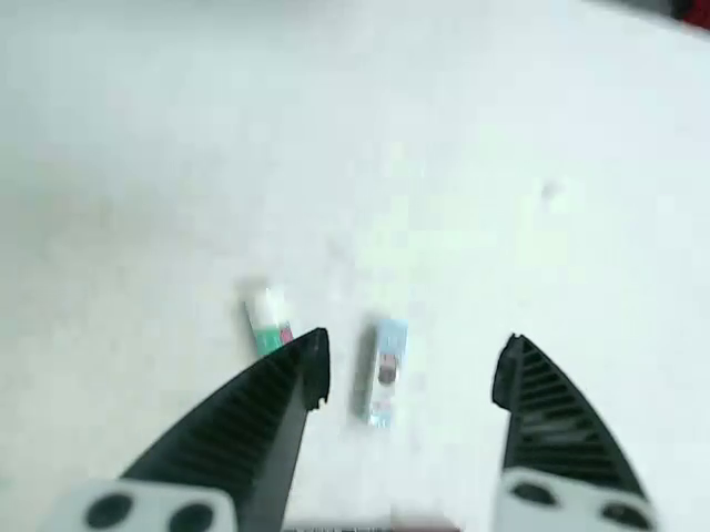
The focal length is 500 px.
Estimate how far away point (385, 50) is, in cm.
42.2
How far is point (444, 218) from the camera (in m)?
0.397
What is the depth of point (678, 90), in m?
0.502
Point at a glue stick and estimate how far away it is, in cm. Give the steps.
Position in the image: (266, 320)
Opposite edges: (251, 324), (286, 315)
Span in pixels = √((286 - 251)² + (324 - 315)²) = 36 px
Actual span ≈ 2.4 cm
Distance = focal length · actual span / span in pixels = 500 · 2.4 / 36 = 33.3 cm
